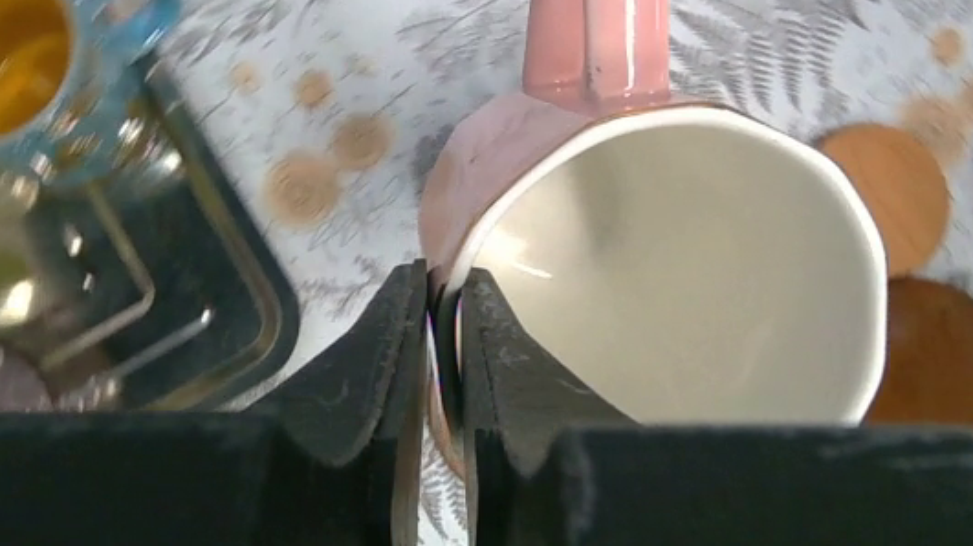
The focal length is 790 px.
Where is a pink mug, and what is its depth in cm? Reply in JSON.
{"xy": [669, 231], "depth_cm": 17.6}
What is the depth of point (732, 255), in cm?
16.3
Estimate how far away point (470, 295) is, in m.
0.12
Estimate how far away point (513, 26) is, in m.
0.44
